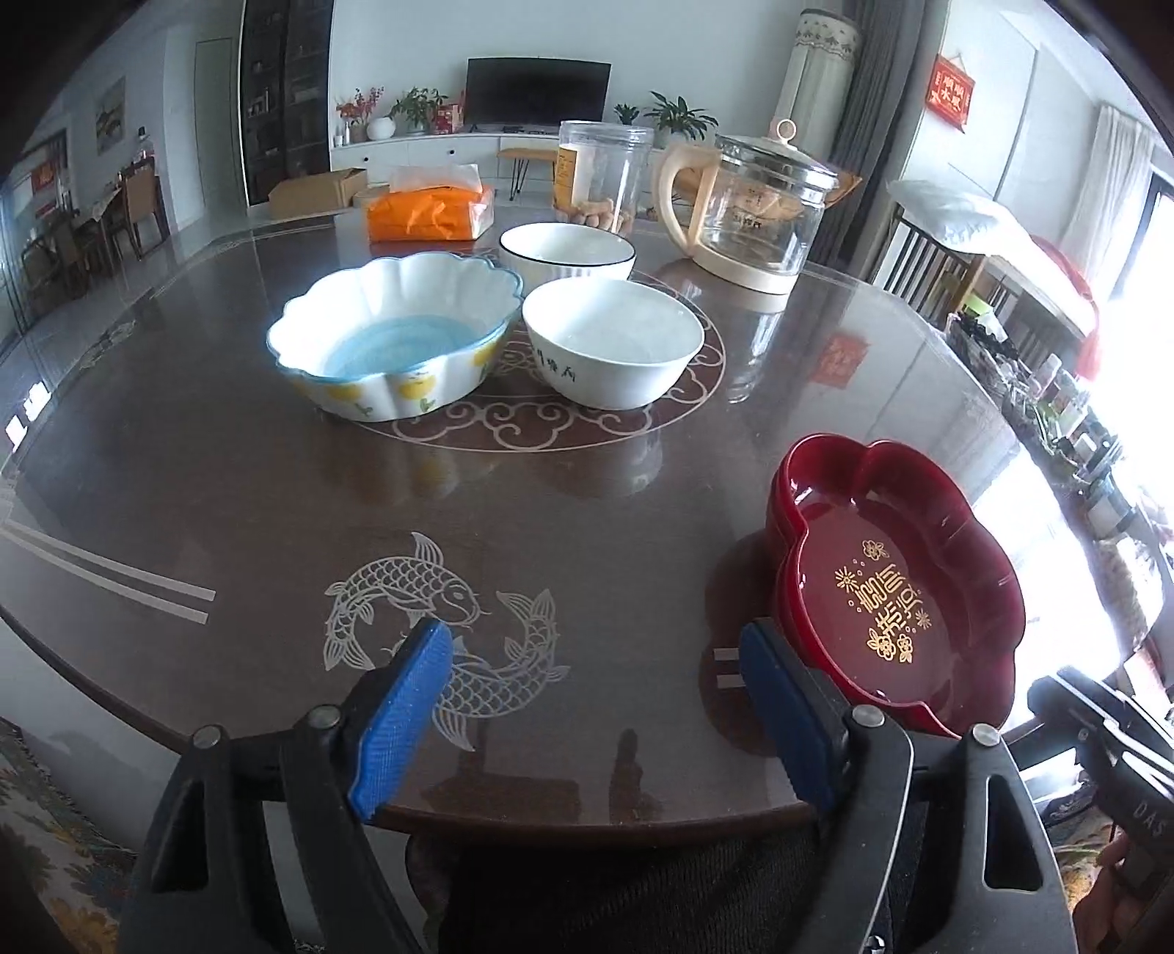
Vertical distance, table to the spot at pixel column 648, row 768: 0mm.
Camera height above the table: 187mm.
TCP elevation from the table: 64mm.
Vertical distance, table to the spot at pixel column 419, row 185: 66mm.
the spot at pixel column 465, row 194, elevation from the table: 55mm.
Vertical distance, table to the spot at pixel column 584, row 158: 107mm.
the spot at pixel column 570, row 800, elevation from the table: 0mm.
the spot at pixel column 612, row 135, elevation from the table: 140mm.
